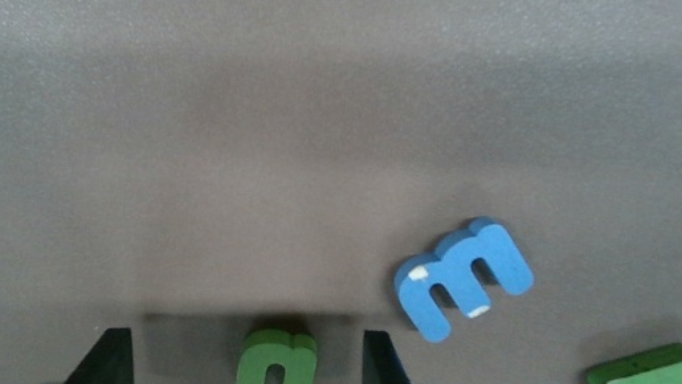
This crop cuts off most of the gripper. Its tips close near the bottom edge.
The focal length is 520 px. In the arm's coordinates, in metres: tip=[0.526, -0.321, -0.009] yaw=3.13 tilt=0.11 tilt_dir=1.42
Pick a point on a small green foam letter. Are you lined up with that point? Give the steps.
Small green foam letter: at (269, 347)
Spot straight below the gripper: (246, 369)
Gap right in the picture ≈ 0.008 m
Gap up in the picture ≈ 0.012 m
Picture right, in the arm's axes = (cos(yaw), sin(yaw)) = (cos(3.13), sin(3.13)) = (-1.000, 0.012)
Picture up, in the arm's axes = (-sin(yaw), cos(yaw)) = (-0.012, -1.000)
Move = gap right × picture right + gap up × picture up = 0.008 × (-1.000, 0.012) + 0.012 × (-0.012, -1.000) = (-0.008, -0.012) m
New position = tip + move = (0.526, -0.321) + (-0.008, -0.012) = (0.518, -0.333) m
Length of the move = √((-0.008)² + (-0.012)²) = 0.014 m
Lined up (within 0.02 m)? 0.014 < 0.02, so yes
